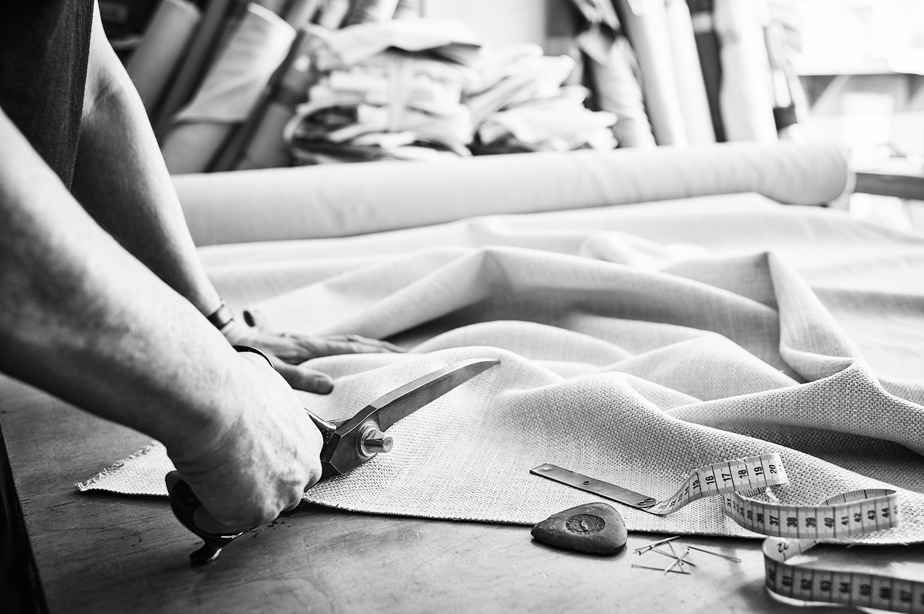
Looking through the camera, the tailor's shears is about 736 mm away.
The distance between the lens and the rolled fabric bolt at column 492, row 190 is 1601 mm.
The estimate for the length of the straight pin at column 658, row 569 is 35 mm.
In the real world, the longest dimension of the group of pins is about 65 mm.
